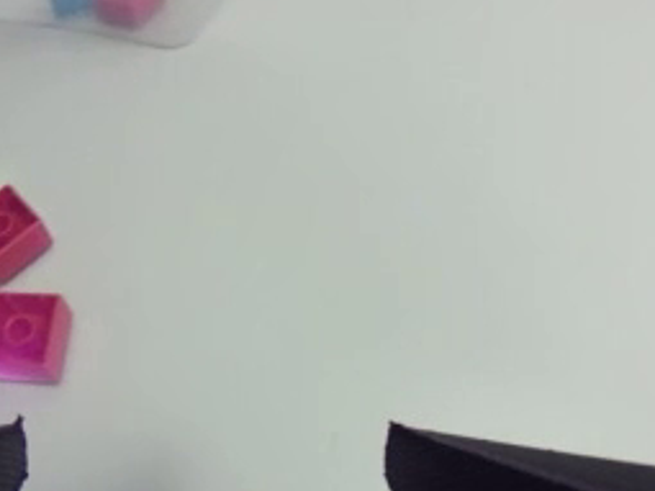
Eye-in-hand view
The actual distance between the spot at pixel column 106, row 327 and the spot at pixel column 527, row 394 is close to 7.1 inches.
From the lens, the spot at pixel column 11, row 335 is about 8.0 inches away.
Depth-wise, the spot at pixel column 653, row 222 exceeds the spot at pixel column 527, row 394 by 2.3 inches.
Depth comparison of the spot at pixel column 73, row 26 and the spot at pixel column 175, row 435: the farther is the spot at pixel column 73, row 26.
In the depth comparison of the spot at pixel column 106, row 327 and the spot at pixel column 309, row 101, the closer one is the spot at pixel column 106, row 327.
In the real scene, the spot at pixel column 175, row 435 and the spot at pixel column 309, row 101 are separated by 7.4 inches, point to point.
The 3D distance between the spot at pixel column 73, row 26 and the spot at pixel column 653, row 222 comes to 14.5 inches.
